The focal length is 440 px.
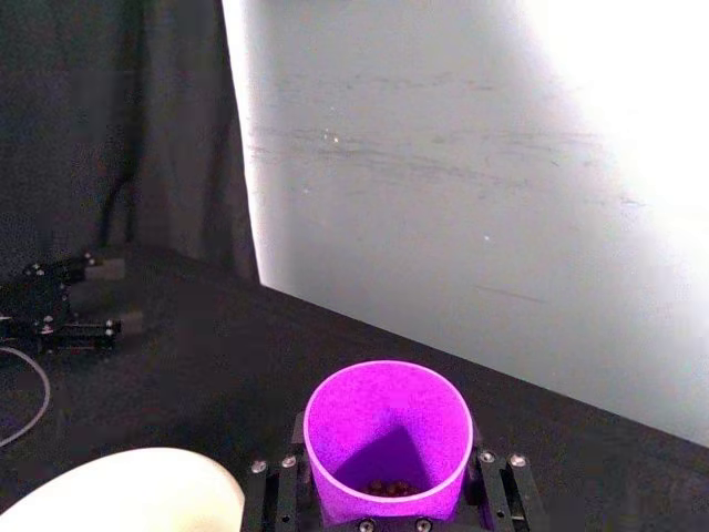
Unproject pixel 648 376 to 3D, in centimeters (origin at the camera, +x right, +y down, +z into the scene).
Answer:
(44.3, 16.4, 64.8)

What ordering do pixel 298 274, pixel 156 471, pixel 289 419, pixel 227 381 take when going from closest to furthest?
pixel 156 471 → pixel 289 419 → pixel 227 381 → pixel 298 274

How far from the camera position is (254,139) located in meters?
0.98

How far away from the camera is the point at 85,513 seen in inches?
9.65

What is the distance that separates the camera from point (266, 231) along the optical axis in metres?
1.06

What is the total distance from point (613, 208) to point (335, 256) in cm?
53.1

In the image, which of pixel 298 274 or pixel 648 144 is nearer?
pixel 648 144

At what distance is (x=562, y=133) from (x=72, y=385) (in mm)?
678

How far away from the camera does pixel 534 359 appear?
0.75 metres

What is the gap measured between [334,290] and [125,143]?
0.51 m

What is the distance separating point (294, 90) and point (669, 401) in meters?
0.84

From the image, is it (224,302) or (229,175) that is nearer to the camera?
(224,302)

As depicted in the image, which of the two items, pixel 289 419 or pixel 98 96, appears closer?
pixel 289 419

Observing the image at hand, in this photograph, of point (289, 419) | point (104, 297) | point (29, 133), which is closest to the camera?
point (289, 419)

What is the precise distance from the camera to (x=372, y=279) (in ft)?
2.97

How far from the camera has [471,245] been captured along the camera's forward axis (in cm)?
74.7

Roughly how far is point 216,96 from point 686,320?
2.880 ft

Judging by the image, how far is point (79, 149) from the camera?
76.4 cm

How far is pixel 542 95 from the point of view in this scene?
610mm

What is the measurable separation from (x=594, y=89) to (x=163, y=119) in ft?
2.42

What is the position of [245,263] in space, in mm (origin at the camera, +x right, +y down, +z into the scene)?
(-243, -8, 981)

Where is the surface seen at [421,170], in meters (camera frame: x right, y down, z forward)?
(0.118, -0.168, 0.758)

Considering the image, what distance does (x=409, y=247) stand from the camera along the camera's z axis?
82.3 centimetres
